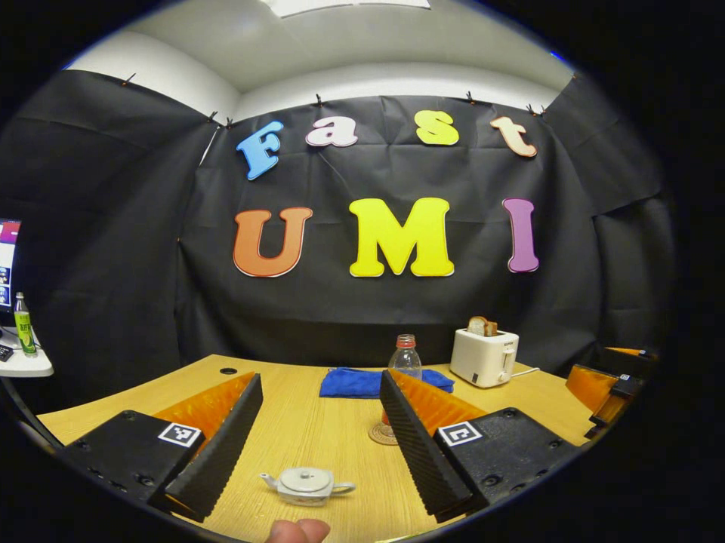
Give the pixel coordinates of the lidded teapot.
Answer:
[306,484]

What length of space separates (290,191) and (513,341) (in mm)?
934

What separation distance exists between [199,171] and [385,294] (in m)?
1.09

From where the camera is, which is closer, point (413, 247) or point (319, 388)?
point (319, 388)

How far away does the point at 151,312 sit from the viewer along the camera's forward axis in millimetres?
625

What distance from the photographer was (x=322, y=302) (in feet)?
2.44

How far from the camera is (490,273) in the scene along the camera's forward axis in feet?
2.38

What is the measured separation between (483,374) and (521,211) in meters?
0.65

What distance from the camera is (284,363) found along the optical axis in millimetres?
724

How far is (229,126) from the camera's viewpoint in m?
0.98

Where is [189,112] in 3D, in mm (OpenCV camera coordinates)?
(-873, -1005, 762)

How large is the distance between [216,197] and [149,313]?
62.0 cm

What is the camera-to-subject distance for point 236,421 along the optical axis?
79mm

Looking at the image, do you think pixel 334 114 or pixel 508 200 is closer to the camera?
pixel 508 200

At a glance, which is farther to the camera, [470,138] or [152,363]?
[470,138]

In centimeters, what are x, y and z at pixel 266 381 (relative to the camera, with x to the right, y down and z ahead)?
(-24.3, 33.4, 53.8)

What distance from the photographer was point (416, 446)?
71mm

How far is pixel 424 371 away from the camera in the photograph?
612mm
